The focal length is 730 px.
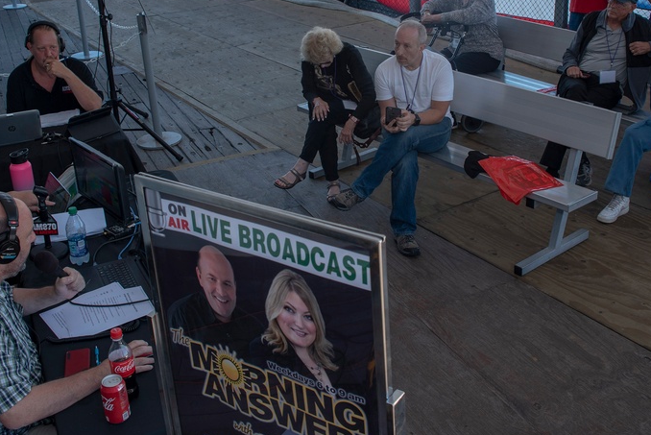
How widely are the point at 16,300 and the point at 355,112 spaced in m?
3.24

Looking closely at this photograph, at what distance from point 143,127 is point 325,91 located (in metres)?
1.71

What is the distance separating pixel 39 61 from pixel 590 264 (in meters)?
4.33

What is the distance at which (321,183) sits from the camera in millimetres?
6052

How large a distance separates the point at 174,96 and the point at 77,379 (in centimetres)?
605

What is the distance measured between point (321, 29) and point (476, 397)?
10.2 feet

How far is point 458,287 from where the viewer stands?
458cm

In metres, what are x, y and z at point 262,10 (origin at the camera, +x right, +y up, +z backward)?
(-1.07, 3.53, -12.21)

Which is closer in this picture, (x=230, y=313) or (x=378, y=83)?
(x=230, y=313)

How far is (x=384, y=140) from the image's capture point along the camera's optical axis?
5233 mm

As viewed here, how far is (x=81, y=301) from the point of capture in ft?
10.3

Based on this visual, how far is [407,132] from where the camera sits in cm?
512

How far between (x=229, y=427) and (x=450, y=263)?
2985mm

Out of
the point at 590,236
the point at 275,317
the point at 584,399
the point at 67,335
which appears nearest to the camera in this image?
the point at 275,317

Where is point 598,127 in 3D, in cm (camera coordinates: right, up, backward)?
(180, 60, -481)

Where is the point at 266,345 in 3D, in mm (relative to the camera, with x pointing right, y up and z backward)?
(-152, -327, -1882)

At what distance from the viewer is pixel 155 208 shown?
1.95 m

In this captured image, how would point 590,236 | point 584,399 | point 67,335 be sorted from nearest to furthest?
point 67,335 < point 584,399 < point 590,236

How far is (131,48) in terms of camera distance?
33.7 ft

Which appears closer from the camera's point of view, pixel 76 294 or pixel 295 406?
pixel 295 406

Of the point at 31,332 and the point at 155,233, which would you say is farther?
the point at 31,332

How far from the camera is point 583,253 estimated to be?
4884mm

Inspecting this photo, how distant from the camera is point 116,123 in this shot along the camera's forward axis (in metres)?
4.98
